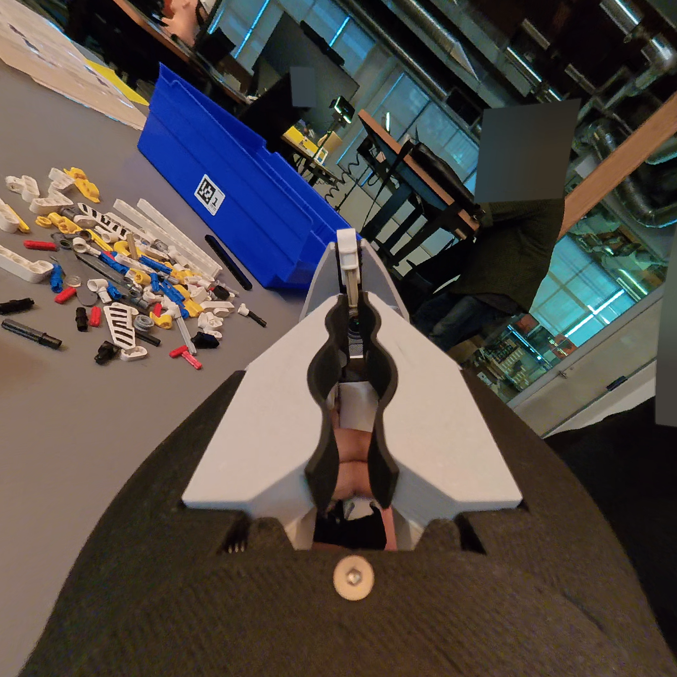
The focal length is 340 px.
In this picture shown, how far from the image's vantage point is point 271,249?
402 mm

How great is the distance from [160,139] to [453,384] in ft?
1.680

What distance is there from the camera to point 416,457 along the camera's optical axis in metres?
0.071

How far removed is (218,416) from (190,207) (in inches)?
17.19

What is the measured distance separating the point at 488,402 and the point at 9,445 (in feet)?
0.602

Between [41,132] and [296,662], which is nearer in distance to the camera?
[296,662]

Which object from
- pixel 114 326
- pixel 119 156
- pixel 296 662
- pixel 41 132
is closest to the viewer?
pixel 296 662

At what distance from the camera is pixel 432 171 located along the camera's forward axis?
4.945ft

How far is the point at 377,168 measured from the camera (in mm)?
1862

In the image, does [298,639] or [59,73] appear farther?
[59,73]

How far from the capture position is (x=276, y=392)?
91mm

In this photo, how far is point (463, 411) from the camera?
0.269ft

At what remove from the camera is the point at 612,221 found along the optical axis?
4121mm

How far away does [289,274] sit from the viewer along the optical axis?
1.302ft

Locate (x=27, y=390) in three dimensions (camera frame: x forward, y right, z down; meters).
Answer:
(0.164, -0.142, 0.024)

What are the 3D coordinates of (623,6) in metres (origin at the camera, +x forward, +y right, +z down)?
(1.976, 1.714, -1.992)

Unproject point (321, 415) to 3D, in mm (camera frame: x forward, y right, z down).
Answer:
(82, -4, 19)

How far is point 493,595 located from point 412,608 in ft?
0.039

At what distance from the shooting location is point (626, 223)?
11.077 feet

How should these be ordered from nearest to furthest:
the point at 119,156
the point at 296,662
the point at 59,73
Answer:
the point at 296,662, the point at 119,156, the point at 59,73

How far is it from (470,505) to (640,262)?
5733 millimetres

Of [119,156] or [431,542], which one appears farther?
[119,156]

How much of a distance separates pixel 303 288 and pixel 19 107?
32.2 centimetres
